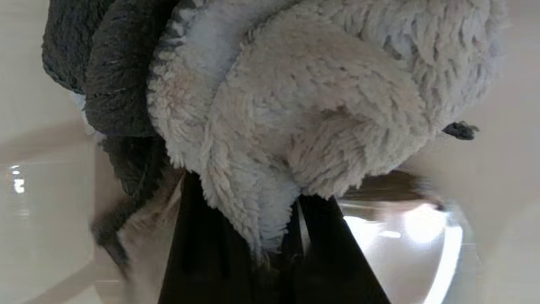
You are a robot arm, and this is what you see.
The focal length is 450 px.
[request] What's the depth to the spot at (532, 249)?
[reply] The spot at (532, 249) sits about 6.3 inches away.
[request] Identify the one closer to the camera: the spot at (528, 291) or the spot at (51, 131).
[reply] The spot at (51, 131) is nearer.
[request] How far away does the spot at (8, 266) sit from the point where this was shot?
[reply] Approximately 4.4 inches.
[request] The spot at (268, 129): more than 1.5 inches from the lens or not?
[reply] Yes
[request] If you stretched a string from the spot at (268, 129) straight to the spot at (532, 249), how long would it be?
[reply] Straight line: 4.5 inches.
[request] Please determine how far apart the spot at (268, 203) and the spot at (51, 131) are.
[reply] approx 2.4 inches
